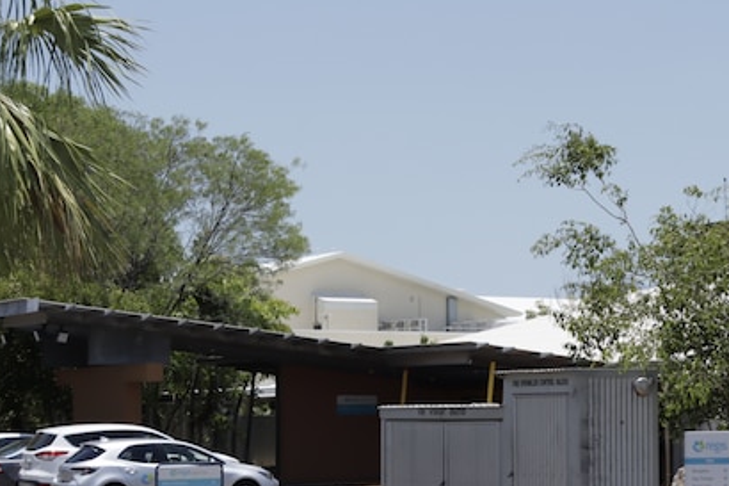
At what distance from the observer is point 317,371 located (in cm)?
4193

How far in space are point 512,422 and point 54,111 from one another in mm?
6519

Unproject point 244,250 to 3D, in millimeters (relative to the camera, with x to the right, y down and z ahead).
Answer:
(-4213, 253, 56391)

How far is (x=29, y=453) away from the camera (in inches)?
1220

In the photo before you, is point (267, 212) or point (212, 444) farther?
point (267, 212)

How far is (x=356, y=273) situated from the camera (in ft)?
261

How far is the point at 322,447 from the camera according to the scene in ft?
137

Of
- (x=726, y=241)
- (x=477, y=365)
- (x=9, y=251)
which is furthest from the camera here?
(x=477, y=365)

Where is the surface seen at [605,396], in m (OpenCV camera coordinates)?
(2.70, 1.71, 18.02)

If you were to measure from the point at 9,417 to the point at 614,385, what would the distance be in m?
28.5

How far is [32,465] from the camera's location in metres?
30.6

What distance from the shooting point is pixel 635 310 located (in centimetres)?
1870

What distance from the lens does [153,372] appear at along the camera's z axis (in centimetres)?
3919

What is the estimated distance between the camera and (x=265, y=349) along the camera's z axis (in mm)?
40292

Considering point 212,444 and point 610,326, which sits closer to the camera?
point 610,326

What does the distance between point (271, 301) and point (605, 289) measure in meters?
37.3

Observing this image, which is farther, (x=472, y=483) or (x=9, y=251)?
(x=472, y=483)

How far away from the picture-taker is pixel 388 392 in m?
43.4

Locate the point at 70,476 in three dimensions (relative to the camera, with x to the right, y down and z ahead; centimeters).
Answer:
(-535, 423, 2911)

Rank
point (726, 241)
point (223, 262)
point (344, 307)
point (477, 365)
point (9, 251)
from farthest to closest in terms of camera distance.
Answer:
point (344, 307) → point (223, 262) → point (477, 365) → point (726, 241) → point (9, 251)

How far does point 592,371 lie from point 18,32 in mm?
7471

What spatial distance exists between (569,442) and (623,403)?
76 centimetres

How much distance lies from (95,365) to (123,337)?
1573mm
